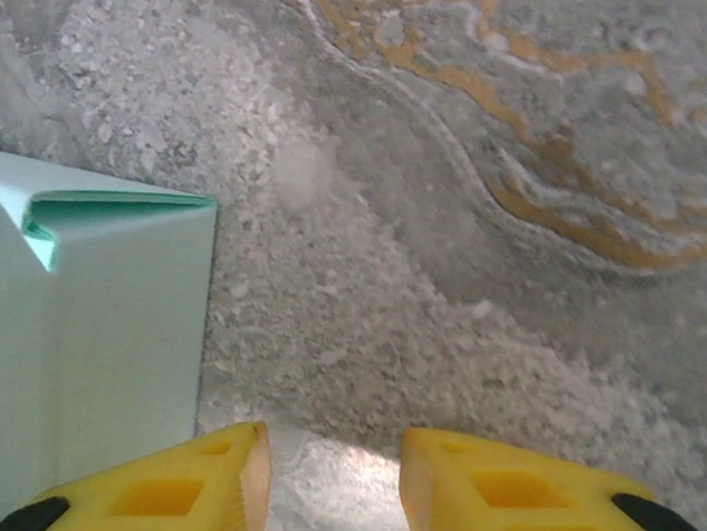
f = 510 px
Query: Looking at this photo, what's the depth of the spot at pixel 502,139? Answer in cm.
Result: 7.9
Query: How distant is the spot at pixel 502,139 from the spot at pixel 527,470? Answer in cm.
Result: 4.9
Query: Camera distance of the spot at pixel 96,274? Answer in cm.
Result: 7.2
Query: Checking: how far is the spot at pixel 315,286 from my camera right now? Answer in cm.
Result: 9.5
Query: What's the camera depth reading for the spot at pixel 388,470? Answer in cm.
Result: 9.7
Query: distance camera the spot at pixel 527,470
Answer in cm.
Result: 7.2
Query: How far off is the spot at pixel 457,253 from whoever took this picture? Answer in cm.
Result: 8.5
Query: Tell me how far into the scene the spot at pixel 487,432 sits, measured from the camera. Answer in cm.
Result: 8.9
